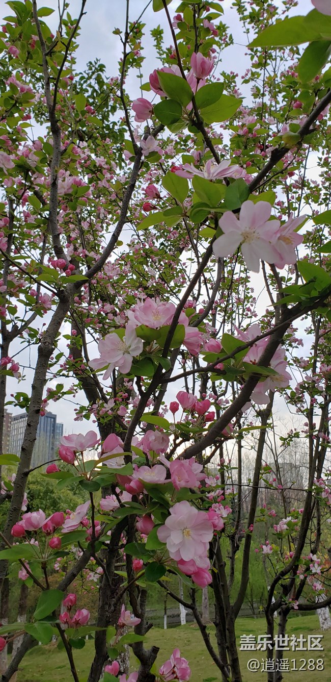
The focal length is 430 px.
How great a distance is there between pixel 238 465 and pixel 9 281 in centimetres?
217

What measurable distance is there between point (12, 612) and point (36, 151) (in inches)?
516

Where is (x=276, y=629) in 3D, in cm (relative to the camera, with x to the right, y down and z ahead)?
(208, 540, 808)

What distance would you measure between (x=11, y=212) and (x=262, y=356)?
6.61 feet

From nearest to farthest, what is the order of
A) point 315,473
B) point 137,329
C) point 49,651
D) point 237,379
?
point 137,329
point 237,379
point 315,473
point 49,651

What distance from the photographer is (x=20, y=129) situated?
6.62 feet

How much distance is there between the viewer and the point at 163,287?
153 inches

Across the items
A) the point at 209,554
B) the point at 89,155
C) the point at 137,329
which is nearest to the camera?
the point at 137,329

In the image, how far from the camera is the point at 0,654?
2596 millimetres

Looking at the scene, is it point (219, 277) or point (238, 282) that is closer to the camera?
point (219, 277)

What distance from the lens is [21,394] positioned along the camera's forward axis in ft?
7.82

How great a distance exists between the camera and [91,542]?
79cm

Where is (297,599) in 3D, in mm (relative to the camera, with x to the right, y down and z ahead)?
(968, 1891, 3150)

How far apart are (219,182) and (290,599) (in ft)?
8.91

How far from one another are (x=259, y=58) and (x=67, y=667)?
1024 centimetres

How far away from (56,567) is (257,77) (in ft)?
14.7

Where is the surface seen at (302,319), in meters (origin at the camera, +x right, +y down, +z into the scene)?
(1.18, -0.19, 3.68)

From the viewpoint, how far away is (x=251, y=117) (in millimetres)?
2480

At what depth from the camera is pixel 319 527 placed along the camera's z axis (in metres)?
3.32

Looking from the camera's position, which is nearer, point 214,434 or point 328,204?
point 214,434

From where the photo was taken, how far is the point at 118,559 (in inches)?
91.0

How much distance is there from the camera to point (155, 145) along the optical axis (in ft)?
3.94
